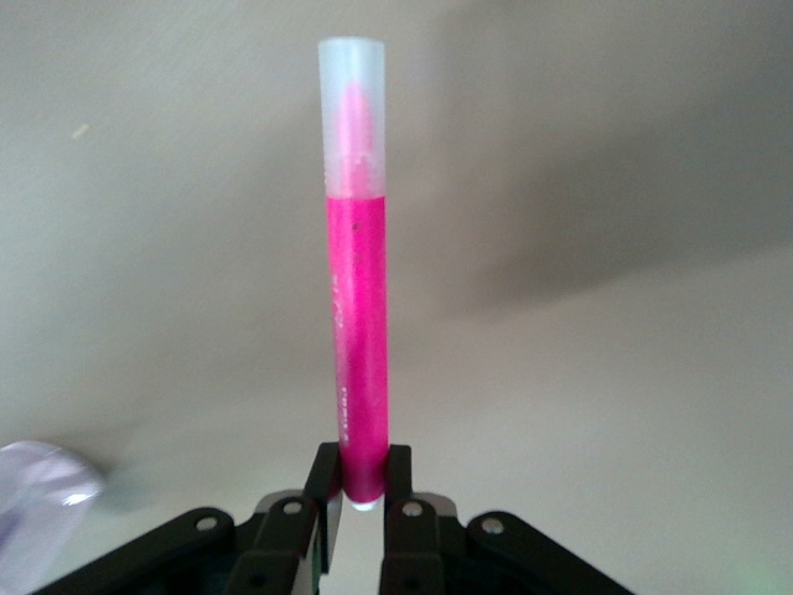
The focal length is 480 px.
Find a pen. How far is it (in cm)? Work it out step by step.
Position in the image: (357, 360)
Edge pixels: (351, 37), (357, 507)
Apparent span = √((357 - 351)² + (507 - 37)²) = 470 px
Real span ≈ 12.8 cm
Depth = focal length · real span / apparent span = 480 · 12.8 / 470 = 13.1 cm
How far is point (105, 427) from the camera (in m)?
0.35
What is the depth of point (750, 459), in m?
0.28
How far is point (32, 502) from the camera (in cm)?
35.0
